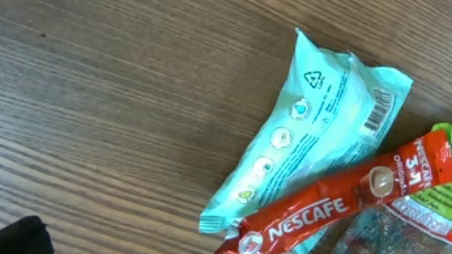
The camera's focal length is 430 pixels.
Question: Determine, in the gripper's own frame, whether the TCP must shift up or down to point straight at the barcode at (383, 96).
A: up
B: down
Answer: B

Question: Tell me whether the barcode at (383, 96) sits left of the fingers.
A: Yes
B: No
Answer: B

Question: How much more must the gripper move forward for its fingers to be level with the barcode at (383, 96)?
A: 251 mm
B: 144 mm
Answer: B

